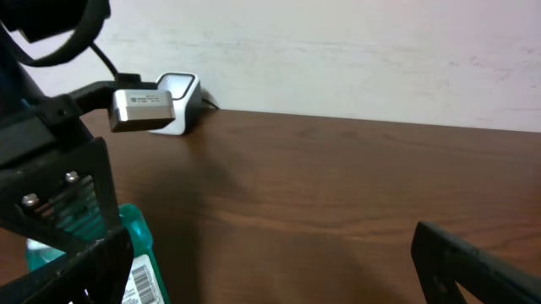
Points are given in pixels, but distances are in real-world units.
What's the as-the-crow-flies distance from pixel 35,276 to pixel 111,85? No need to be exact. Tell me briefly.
About 0.16 m, straight-line.
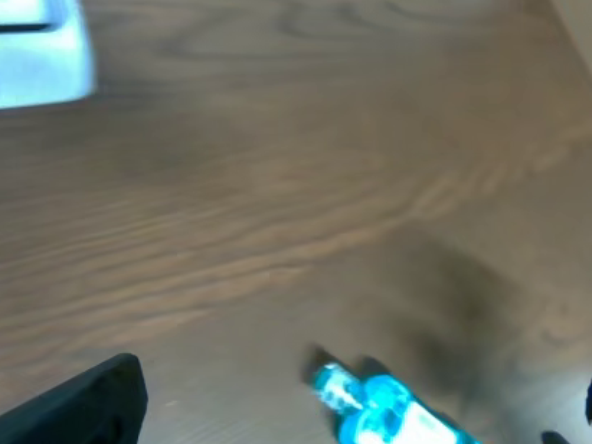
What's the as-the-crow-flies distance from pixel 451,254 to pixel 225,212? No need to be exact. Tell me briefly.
About 0.25 m, straight-line.
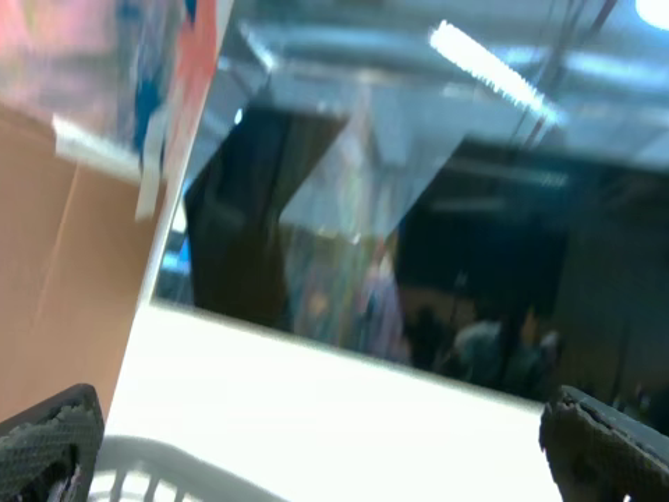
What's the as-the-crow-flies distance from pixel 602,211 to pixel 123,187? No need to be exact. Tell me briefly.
About 0.81 m, straight-line.
